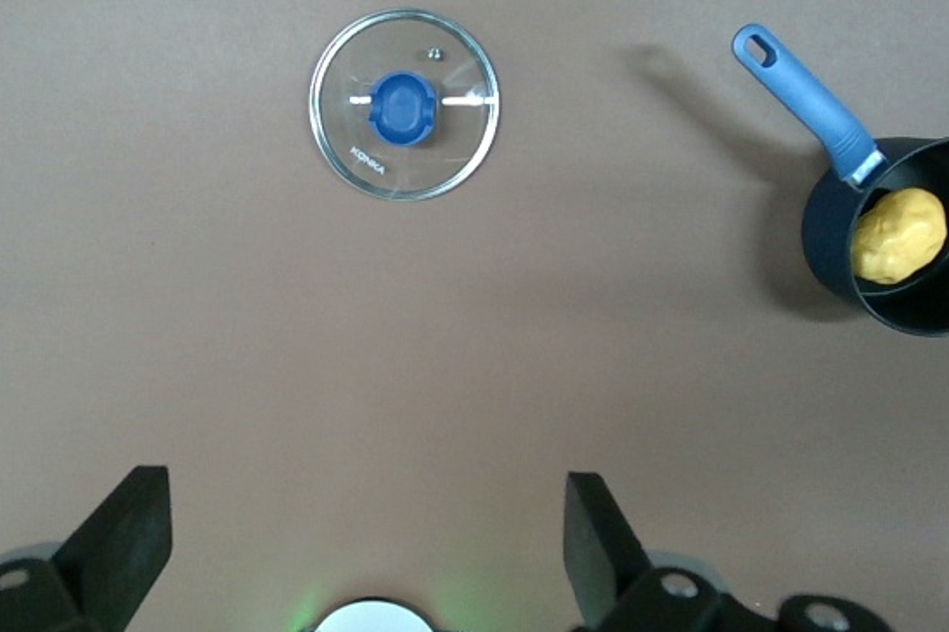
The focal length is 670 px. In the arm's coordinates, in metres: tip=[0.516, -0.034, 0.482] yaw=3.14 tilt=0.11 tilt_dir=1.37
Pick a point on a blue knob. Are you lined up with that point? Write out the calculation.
Blue knob: at (402, 101)
Spot straight below the gripper: (411, 222)
Gap right in the image ≈ -0.003 m
Gap up in the image ≈ 0.112 m
Image right, in the arm's axes = (cos(yaw), sin(yaw)) = (cos(3.14), sin(3.14)) = (-1.000, 0.002)
Image up, in the arm's axes = (-sin(yaw), cos(yaw)) = (-0.002, -1.000)
Move = gap right × image right + gap up × image up = -0.003 × (-1.000, 0.002) + 0.112 × (-0.002, -1.000) = (0.003, -0.112) m
Target = tip + move = (0.516, -0.034) + (0.003, -0.112) = (0.519, -0.146) m
Distance to move = √(0.003² + (-0.112)²) = 0.112 m
Lined up (within 0.02 m)? 0.112 ≥ 0.02, so no
